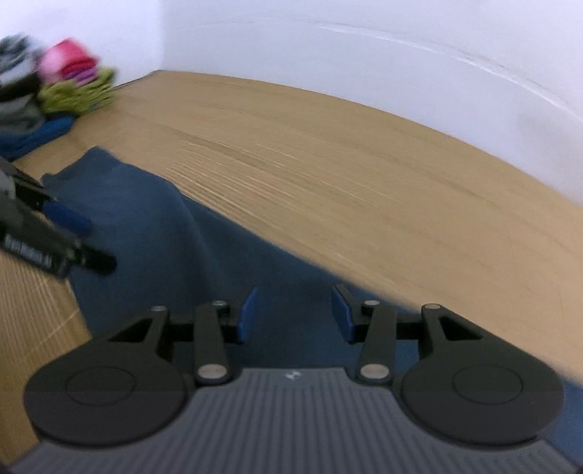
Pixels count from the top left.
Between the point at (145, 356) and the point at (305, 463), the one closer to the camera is the point at (305, 463).
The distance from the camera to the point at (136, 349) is 64 mm.
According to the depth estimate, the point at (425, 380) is 53 mm from the camera.
